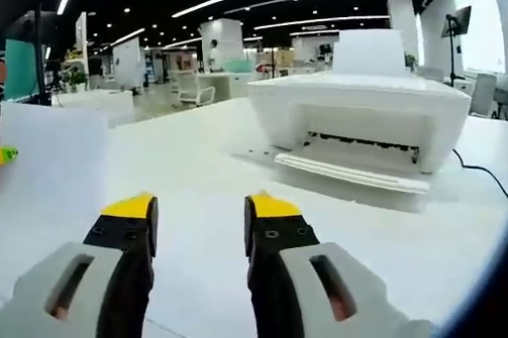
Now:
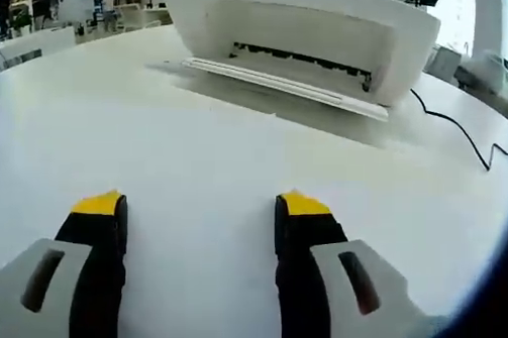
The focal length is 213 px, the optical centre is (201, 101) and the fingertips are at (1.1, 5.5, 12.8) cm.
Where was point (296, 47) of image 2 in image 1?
[358, 135]
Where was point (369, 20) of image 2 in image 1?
[414, 112]
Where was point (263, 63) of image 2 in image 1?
[332, 150]
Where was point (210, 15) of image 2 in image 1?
[289, 116]
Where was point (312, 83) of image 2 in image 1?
[372, 166]
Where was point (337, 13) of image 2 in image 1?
[390, 109]
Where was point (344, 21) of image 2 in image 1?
[398, 113]
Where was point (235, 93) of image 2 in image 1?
[315, 183]
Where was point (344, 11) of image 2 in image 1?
[395, 107]
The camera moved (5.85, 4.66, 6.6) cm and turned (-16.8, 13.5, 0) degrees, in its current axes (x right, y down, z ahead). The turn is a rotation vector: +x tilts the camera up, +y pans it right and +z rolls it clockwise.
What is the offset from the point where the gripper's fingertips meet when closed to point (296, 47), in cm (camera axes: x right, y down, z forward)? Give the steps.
Match in image 1: (358, 135)
Lens distortion: too large to triangulate
Depth by eye ~ 30.7 cm
Right of the camera ~ 15.1 cm
Down from the camera ~ -8.5 cm
From the fingertips = (right, down, depth) - fingertips = (15.1, -8.5, 30.7) - (1.1, 5.5, 12.8) = (14.0, -14.0, 17.9) cm
Between the fingers? no
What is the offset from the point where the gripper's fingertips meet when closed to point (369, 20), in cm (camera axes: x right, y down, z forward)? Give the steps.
Match in image 1: (414, 112)
Lens distortion: too large to triangulate
Depth by eye ~ 16.9 cm
Right of the camera ~ 18.7 cm
Down from the camera ~ -9.0 cm
From the fingertips = (right, down, depth) - fingertips = (18.7, -9.0, 16.9) - (1.1, 5.5, 12.8) = (17.6, -14.5, 4.1) cm
Between the fingers? no
